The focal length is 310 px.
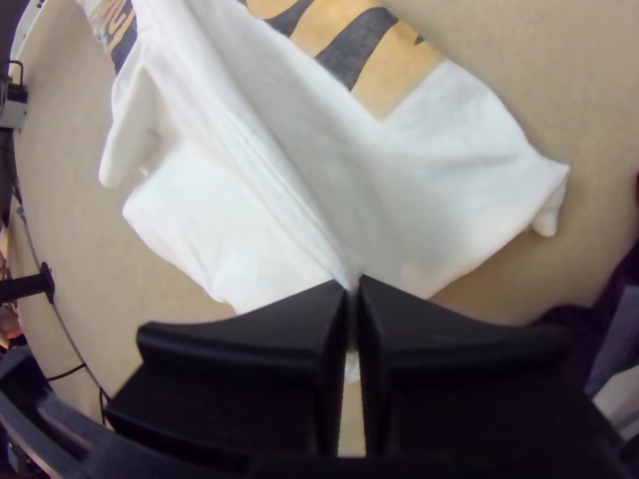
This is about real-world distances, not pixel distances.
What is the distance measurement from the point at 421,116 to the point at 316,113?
0.155ft

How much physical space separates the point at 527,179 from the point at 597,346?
0.126m

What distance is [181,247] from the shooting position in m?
0.157

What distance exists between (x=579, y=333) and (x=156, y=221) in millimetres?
259

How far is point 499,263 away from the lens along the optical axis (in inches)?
6.09

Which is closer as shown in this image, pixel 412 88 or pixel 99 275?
pixel 412 88

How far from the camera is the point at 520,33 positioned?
126 mm

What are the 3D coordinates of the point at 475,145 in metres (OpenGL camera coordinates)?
(0.066, 0.039, -0.112)

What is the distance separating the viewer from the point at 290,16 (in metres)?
0.125

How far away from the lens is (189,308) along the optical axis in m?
0.225

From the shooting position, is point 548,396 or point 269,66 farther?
point 269,66

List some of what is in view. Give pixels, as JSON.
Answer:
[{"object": "shirt", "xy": [284, 169]}]

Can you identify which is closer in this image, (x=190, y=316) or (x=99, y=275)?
(x=190, y=316)

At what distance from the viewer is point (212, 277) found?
162mm

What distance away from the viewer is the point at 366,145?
0.126m

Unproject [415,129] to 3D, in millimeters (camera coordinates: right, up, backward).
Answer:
(40, 46, -118)

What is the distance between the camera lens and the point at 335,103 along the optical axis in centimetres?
12.7

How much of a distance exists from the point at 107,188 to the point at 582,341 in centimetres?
39.5
